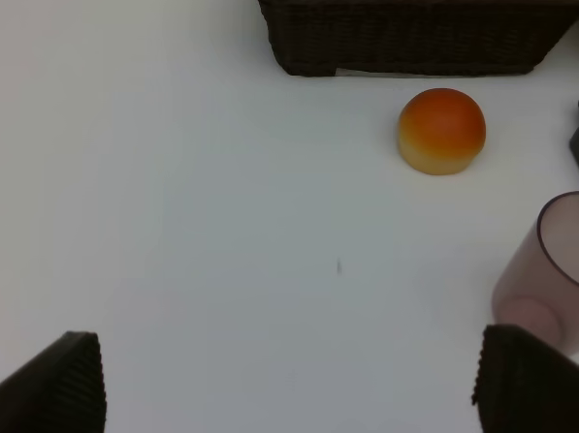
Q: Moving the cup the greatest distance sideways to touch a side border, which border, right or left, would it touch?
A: left
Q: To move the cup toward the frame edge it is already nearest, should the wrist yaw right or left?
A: left
